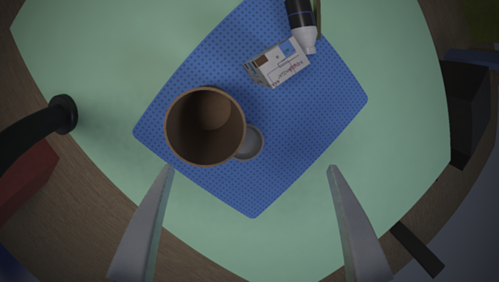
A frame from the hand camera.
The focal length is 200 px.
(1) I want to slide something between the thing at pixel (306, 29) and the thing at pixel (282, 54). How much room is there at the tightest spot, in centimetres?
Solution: about 3.8 centimeters
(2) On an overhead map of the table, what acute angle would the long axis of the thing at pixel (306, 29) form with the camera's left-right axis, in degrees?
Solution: about 78°
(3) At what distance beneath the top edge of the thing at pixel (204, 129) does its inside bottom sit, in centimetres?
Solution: about 14.1 centimeters
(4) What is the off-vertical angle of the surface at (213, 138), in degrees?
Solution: about 2°
